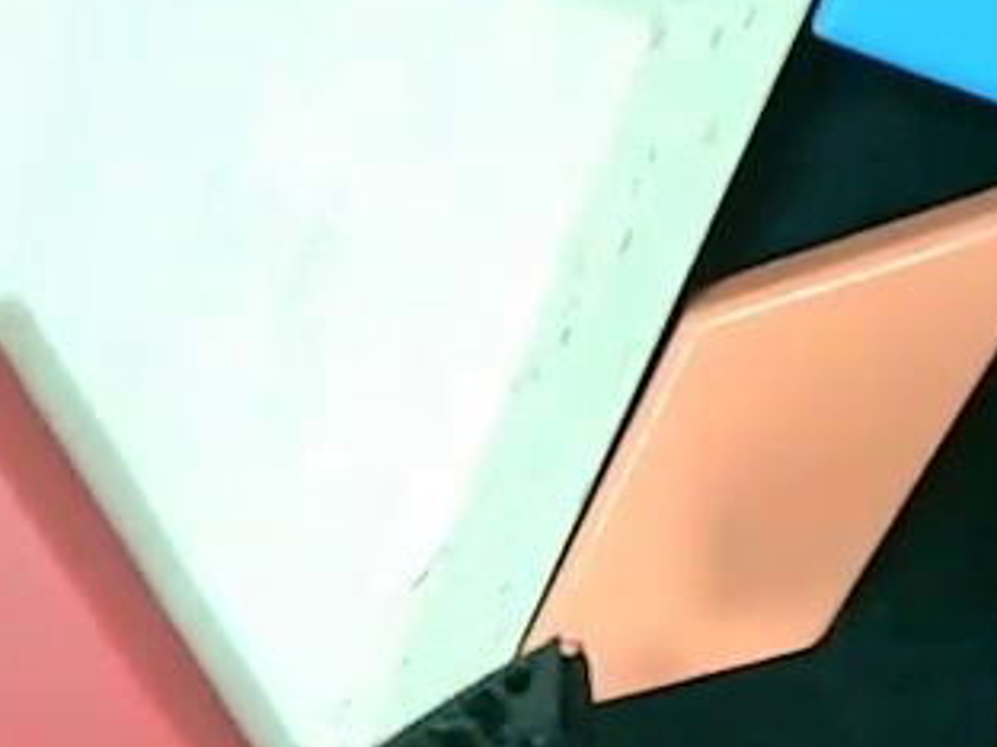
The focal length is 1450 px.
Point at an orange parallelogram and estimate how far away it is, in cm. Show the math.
Location: (803, 438)
Edge pixels: (616, 696), (914, 216)
Apparent size = √((914 - 616)² + (696 - 216)²) = 565 px
True size ≈ 5.6 cm
Distance from the camera = focal length × true size / apparent size = 1450 × 5.6 / 565 = 14.4 cm
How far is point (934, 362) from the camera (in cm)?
12.8
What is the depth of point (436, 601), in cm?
14.4
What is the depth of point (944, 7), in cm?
11.1
